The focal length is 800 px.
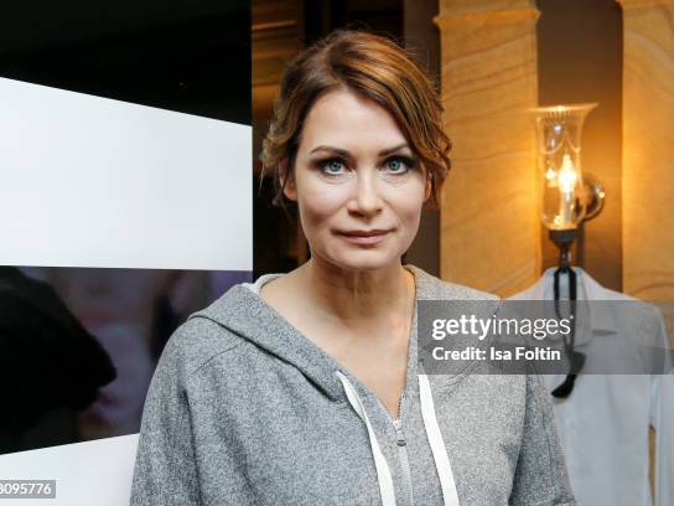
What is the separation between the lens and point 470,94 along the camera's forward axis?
2.84 m

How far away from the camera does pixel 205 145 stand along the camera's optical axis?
1.43 metres

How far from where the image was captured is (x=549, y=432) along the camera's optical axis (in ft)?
4.31

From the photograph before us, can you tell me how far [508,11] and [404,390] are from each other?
1936 mm

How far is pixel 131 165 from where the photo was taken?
50.7 inches

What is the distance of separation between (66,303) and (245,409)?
1.02 feet

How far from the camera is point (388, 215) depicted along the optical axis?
1117 millimetres

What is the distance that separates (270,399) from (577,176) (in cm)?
162

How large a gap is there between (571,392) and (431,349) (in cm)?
115

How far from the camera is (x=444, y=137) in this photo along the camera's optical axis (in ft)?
4.00

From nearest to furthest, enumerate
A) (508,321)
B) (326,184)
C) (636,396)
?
(326,184), (508,321), (636,396)

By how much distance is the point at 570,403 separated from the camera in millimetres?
2256

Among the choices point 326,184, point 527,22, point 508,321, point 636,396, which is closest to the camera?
point 326,184

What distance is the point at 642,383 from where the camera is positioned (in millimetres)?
2181

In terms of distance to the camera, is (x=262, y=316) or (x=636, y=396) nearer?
(x=262, y=316)

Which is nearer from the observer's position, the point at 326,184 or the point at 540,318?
the point at 326,184

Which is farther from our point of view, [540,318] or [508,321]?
[540,318]

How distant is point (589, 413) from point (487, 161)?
3.19ft

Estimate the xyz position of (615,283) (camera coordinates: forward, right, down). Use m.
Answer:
(2.66, 0.93, 0.10)

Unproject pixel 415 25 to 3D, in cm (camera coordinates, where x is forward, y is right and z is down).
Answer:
(303, 30, -87)

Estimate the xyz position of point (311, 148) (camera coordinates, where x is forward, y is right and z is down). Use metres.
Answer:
(1.13, -0.04, -0.15)

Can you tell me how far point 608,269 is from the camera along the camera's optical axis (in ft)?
8.73

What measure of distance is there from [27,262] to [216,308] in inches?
10.8
